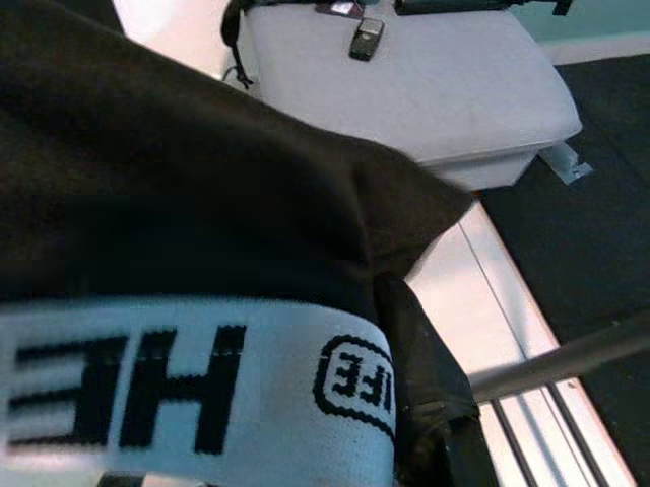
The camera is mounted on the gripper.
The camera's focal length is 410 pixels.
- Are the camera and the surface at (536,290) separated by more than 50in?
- nope
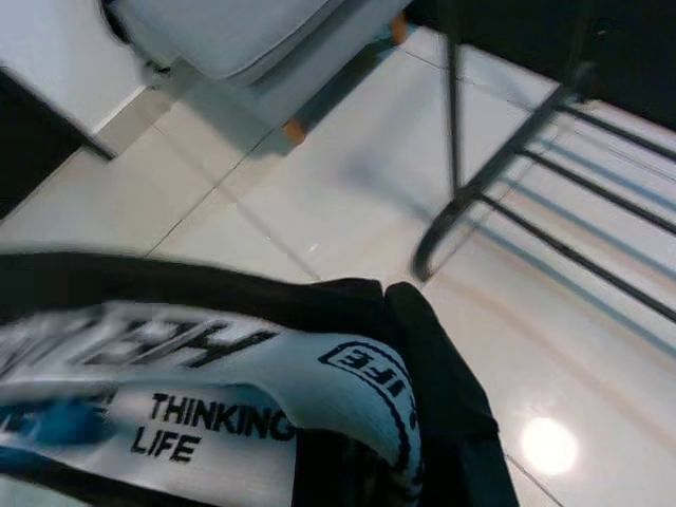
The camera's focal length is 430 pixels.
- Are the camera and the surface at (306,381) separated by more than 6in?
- nope
